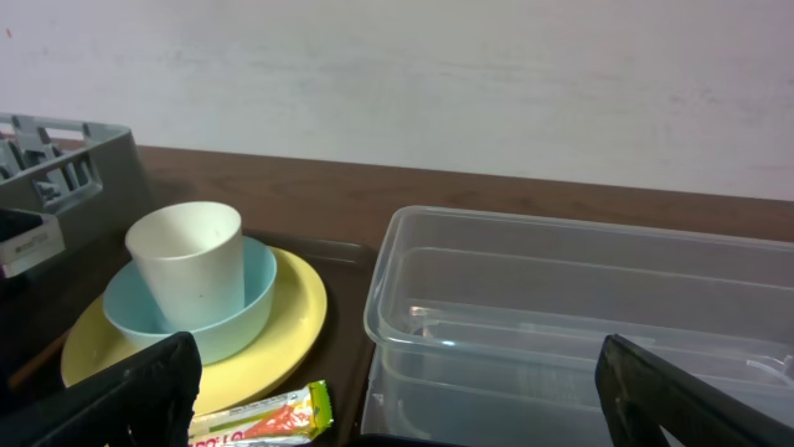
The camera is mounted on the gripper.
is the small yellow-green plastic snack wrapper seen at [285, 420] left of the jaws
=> yes
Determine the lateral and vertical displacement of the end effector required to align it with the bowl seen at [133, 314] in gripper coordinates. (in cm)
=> 18.6 centimetres left and 10.7 centimetres down
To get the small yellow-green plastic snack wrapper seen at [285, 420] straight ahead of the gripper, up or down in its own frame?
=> down
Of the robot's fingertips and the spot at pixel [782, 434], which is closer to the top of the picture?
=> the robot's fingertips
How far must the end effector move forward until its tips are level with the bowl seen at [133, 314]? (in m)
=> around 0.158 metres
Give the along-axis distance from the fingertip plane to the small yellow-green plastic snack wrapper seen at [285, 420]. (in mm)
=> around 97 millimetres
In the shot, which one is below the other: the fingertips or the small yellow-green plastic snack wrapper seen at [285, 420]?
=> the small yellow-green plastic snack wrapper seen at [285, 420]
